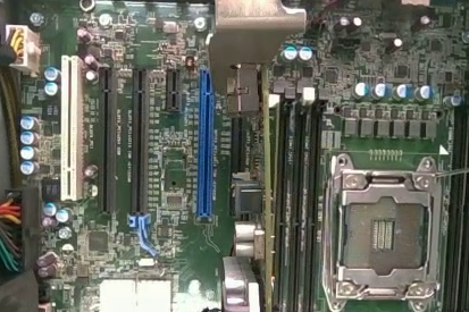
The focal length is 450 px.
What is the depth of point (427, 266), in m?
0.293
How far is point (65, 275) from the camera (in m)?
0.287
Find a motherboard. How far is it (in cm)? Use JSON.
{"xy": [395, 97], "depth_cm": 28.3}
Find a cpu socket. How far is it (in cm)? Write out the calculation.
Pixel: (383, 216)
Edge pixels: (379, 300), (383, 172)
Span in the image = √((383 - 379)² + (300 - 172)²) = 128 px
Physical span ≈ 8.4 cm
Distance = focal length × physical span / span in the image = 450 × 8.4 / 128 = 29.5 cm
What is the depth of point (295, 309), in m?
0.292
